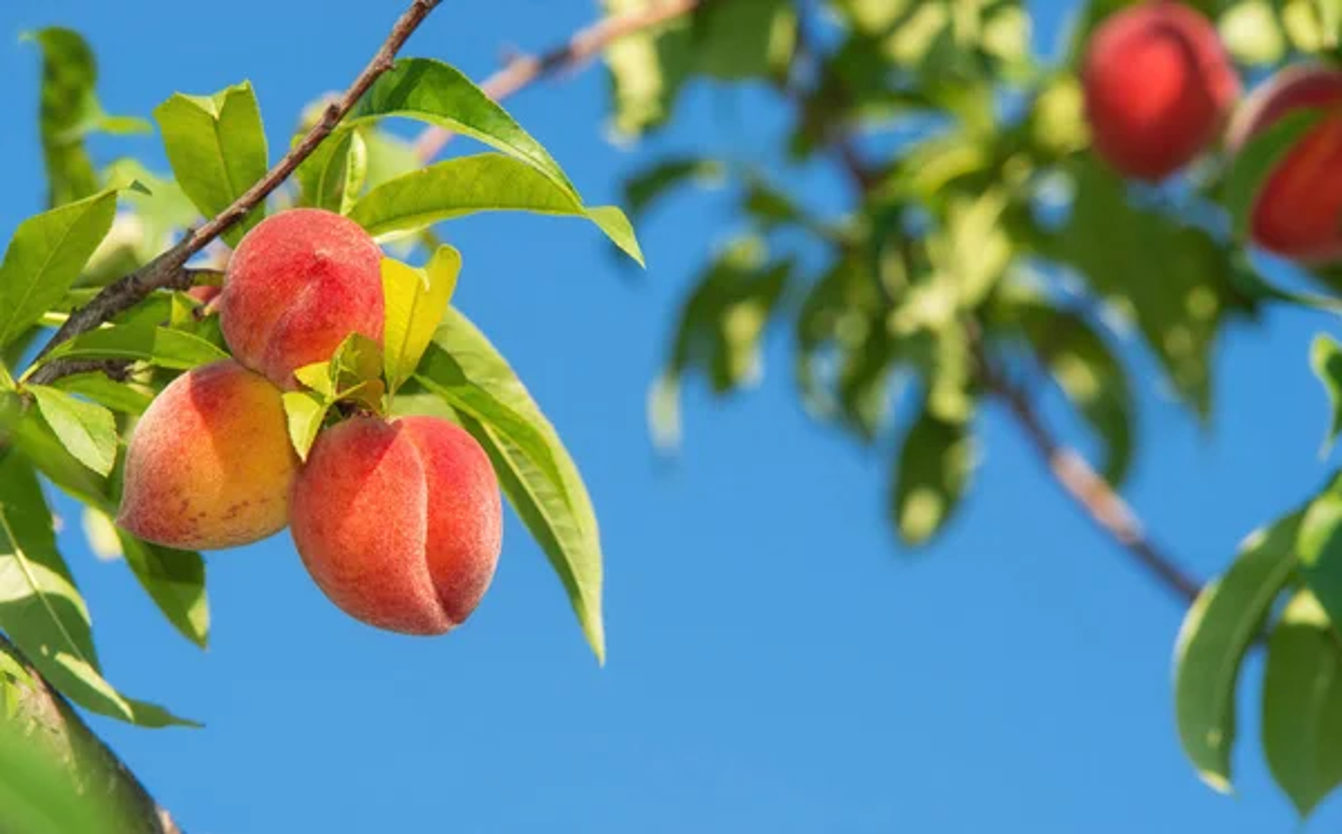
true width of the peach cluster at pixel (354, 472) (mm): 121
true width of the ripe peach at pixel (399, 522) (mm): 70
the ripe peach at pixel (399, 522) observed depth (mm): 851
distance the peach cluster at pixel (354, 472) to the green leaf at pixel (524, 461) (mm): 105
